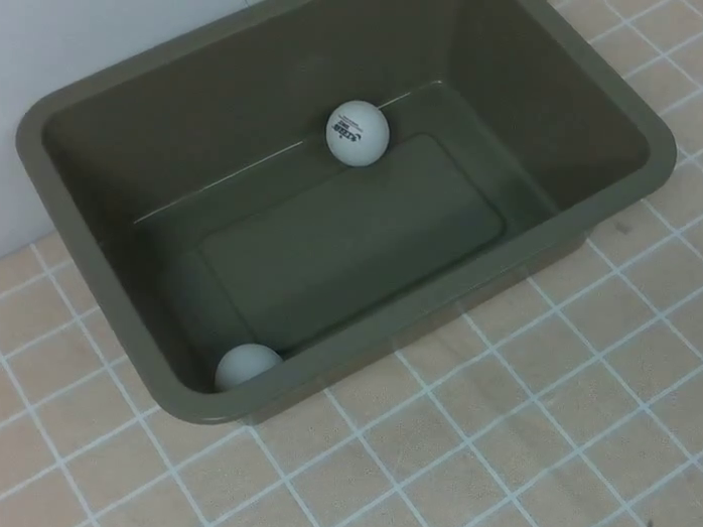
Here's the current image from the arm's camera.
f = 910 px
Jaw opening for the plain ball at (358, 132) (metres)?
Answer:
Maybe 0.040 m.
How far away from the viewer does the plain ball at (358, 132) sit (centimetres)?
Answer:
The camera is 56.7 cm from the plain ball at (358, 132).
